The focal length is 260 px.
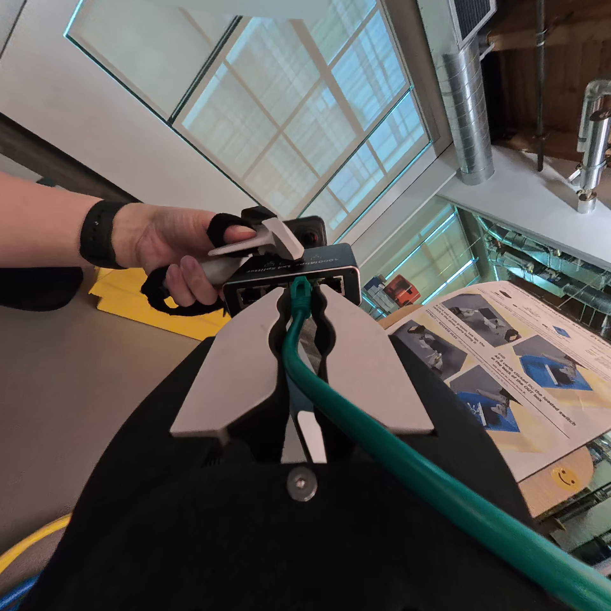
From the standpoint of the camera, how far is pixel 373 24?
235.6cm

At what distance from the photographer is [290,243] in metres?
0.163

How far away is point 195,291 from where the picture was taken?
0.220 meters

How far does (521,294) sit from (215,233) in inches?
23.74

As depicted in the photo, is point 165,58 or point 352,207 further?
point 352,207

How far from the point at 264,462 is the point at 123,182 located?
9.246ft

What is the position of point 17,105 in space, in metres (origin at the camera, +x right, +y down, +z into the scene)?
(-2.028, -1.404, 1.802)

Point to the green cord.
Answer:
[356, 419]

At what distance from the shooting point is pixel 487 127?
2.548 metres

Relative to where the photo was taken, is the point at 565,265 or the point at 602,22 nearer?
the point at 602,22

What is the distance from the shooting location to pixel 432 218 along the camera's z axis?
349.8 cm

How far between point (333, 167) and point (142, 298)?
316.1 centimetres

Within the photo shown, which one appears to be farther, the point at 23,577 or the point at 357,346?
the point at 23,577

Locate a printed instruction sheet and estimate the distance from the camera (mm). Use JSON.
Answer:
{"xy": [495, 363], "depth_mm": 408}

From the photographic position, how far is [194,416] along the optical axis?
2.64 inches

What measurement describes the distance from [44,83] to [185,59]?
3.266ft

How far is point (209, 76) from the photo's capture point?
2155 millimetres

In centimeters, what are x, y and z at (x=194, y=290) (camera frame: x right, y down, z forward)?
(-9.5, -1.3, 21.9)

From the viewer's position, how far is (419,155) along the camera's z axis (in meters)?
3.266
